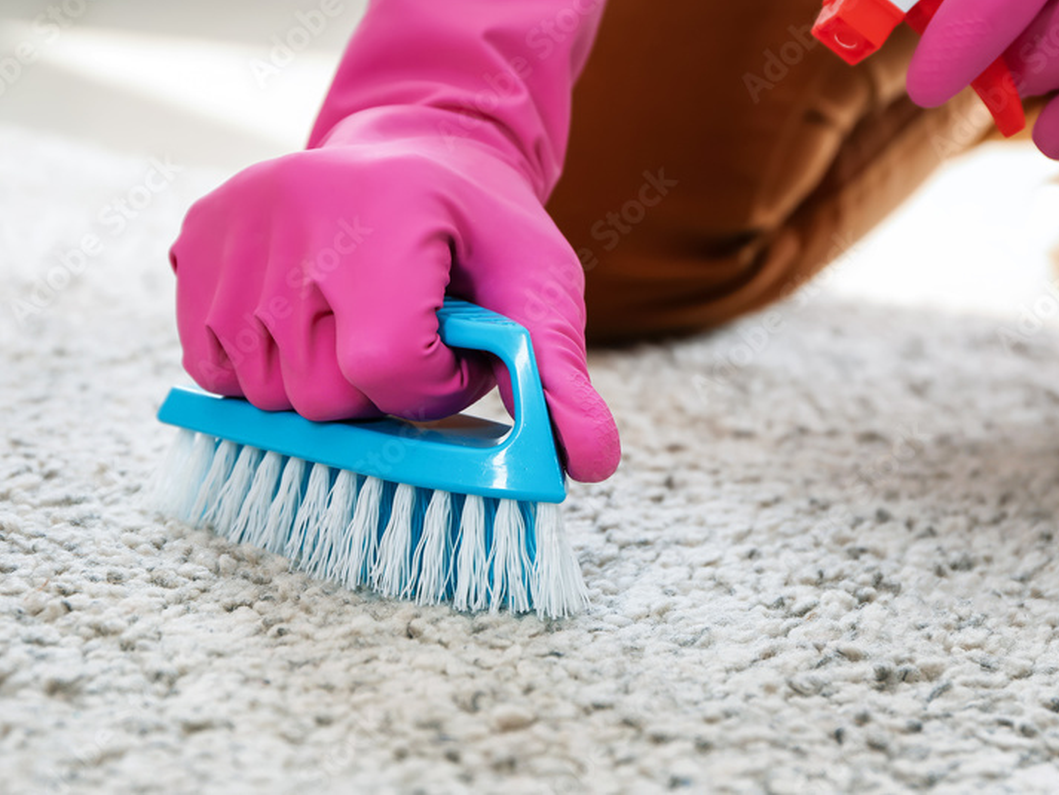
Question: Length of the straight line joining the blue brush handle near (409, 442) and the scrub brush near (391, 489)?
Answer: Around 3 cm, point to point.

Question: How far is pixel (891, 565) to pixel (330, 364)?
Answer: Roughly 23 cm.

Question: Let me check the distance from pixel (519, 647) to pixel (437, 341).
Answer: Approximately 10 cm.

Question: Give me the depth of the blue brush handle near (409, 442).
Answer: 66 cm from the camera.

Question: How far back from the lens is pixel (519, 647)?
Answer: Roughly 65 cm.

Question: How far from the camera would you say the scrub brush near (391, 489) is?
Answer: 69 cm or so.

